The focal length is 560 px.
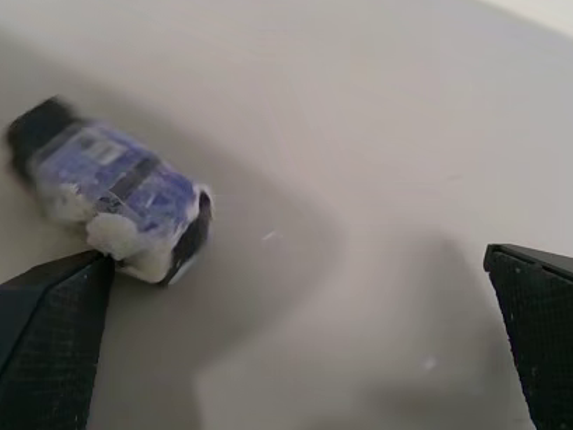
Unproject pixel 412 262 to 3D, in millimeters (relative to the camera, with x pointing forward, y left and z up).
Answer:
(112, -25, -10)

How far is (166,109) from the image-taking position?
0.431ft

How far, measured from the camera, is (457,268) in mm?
114

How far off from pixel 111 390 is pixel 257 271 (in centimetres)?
3.5

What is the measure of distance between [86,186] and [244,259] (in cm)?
3.4

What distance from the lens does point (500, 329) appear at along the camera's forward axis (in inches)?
4.29

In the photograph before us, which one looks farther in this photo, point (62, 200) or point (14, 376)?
point (62, 200)

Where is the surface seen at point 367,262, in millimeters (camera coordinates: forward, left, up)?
(111, -16, -10)

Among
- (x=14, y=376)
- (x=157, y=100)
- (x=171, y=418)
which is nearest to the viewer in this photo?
(x=14, y=376)

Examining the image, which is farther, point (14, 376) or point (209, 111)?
point (209, 111)

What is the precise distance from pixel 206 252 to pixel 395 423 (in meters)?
0.048

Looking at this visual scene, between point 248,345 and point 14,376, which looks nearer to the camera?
point 14,376

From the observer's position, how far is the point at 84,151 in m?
0.100

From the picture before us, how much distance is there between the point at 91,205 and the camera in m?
0.094

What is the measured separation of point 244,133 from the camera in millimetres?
130

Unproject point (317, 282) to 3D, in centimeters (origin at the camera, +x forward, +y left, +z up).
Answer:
(10.8, -0.6, -1.3)

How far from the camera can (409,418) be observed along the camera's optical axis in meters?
0.095

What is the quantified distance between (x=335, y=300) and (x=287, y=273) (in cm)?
1.1

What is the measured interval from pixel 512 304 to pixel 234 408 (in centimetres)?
5.0

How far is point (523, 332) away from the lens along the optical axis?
91mm

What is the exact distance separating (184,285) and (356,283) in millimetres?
33

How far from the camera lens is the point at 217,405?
0.092 metres

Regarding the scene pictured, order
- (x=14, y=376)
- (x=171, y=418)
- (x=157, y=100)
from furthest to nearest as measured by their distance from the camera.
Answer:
1. (x=157, y=100)
2. (x=171, y=418)
3. (x=14, y=376)
